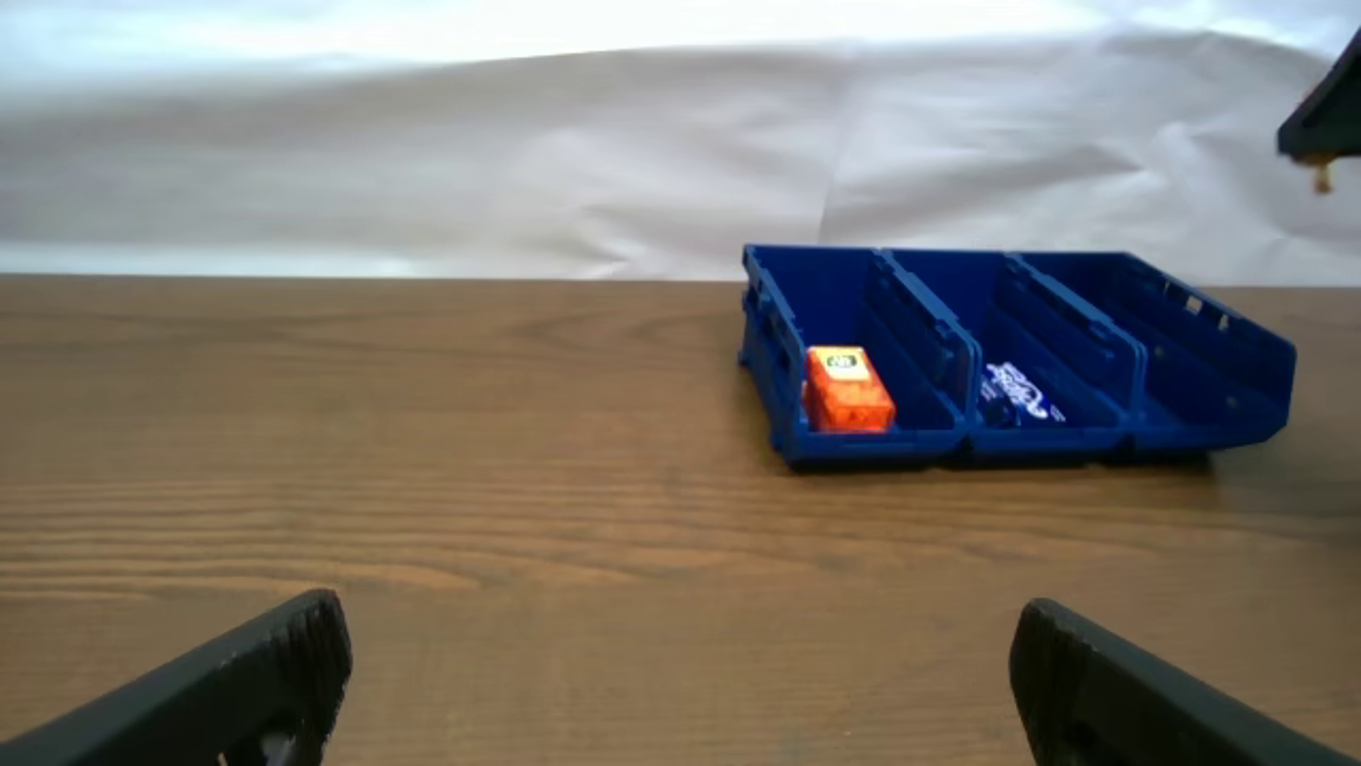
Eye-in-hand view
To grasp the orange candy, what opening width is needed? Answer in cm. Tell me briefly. Around 4.6 cm across.
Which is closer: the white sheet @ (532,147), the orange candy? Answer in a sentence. It's the orange candy.
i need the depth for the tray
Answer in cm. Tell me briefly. Somewhere near 43.3 cm.
